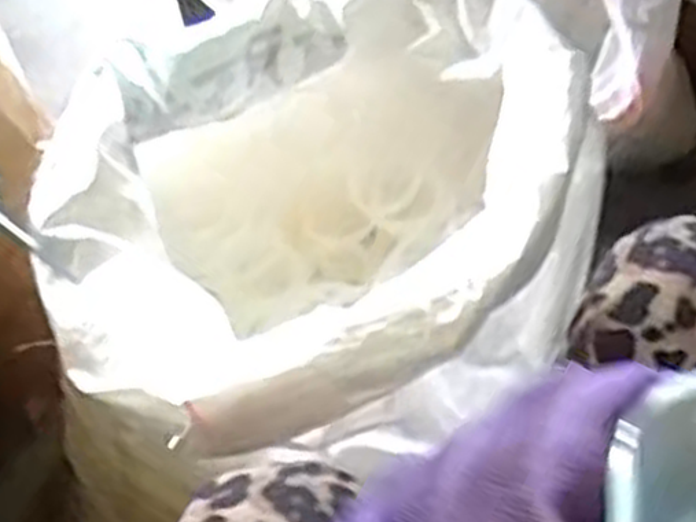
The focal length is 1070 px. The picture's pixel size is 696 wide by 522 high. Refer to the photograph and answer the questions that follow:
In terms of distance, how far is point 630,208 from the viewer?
125.2 cm

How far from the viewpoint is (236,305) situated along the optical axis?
79.4 cm

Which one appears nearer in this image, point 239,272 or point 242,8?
point 239,272

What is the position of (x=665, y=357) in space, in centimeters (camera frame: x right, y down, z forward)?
(15.3, 4.7, 51.1)

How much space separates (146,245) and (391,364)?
0.181m

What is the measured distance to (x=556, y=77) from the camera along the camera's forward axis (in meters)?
0.703

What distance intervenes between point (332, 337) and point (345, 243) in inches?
8.99

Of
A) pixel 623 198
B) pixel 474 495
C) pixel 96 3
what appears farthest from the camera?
pixel 96 3

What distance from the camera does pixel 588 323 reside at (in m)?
0.542

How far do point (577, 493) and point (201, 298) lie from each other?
51.6 centimetres

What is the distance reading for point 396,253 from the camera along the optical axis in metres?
0.794

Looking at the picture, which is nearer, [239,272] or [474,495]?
[474,495]

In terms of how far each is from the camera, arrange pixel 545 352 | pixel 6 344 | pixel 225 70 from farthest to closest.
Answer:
pixel 6 344 → pixel 225 70 → pixel 545 352

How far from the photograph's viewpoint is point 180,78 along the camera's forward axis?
0.734 metres

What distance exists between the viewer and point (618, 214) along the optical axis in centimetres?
124.7

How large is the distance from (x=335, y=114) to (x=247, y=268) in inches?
5.24

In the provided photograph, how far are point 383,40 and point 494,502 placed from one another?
63.5 centimetres

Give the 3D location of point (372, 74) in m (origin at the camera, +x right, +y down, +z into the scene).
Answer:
(0.018, -0.136, 0.781)

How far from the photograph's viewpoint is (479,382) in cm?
64.4

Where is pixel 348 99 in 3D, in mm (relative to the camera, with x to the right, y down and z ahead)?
(0, -120, 798)

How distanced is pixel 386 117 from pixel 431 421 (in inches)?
10.57

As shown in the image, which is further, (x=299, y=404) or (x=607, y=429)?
(x=299, y=404)

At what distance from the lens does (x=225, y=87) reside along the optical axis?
756 mm
